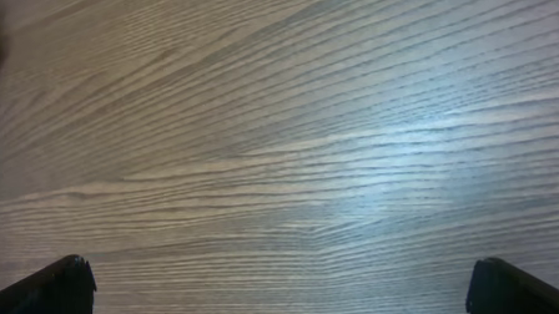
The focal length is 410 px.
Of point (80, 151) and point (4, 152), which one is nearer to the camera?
point (80, 151)

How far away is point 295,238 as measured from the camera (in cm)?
35.1

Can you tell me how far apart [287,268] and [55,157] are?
29.9 centimetres

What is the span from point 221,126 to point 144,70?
114 mm

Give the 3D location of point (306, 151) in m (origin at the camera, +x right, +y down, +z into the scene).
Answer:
(0.023, -0.005, 0.350)

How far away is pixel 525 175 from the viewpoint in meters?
0.288

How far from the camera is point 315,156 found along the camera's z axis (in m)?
0.347

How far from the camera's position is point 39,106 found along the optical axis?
47.5 cm

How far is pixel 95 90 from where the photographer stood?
0.444 m

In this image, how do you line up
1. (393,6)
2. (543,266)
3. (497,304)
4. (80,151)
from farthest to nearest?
(80,151)
(393,6)
(543,266)
(497,304)

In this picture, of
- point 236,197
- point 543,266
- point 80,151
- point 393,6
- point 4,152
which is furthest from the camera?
point 4,152

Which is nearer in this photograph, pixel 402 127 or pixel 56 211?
pixel 402 127

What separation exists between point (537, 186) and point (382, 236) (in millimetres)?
115

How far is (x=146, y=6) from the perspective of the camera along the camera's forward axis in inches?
16.63

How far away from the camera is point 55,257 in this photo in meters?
0.453

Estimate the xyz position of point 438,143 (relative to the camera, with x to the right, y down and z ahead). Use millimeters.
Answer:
(122, -10, 310)

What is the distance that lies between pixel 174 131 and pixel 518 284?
360 millimetres

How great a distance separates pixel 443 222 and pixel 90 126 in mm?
368

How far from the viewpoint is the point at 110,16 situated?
0.441 metres

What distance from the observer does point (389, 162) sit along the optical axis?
32.3 centimetres

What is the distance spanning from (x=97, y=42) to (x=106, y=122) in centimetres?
9.3

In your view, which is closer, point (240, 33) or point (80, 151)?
point (240, 33)

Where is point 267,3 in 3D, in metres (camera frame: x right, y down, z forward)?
(-0.011, -0.144, 0.369)
